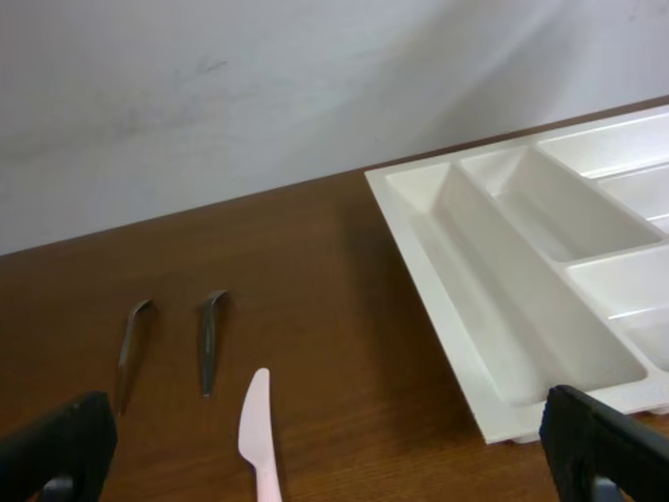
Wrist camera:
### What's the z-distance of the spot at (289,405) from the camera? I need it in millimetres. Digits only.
309

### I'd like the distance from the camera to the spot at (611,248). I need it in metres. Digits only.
0.349

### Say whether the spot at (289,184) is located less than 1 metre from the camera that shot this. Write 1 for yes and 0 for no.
1

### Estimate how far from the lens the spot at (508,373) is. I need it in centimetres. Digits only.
30.0

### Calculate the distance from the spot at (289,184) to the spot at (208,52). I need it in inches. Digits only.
7.5

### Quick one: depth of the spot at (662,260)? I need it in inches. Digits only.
11.8

